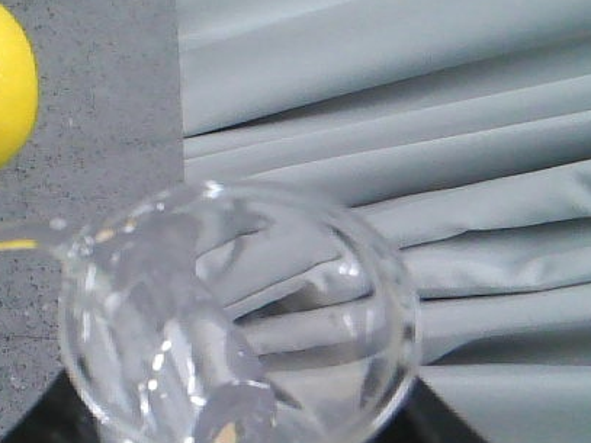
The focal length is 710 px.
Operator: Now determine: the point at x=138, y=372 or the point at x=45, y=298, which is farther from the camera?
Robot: The point at x=45, y=298
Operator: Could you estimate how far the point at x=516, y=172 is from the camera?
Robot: 60.4cm
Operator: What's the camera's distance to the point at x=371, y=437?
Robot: 9.9cm
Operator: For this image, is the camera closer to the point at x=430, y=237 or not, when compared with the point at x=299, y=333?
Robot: No
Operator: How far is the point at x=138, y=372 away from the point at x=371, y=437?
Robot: 4.1cm
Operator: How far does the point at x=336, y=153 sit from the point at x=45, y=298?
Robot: 30.0cm
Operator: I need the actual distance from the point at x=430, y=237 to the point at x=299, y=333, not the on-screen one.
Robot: 46.9cm
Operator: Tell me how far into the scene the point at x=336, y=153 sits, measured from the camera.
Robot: 63.8cm
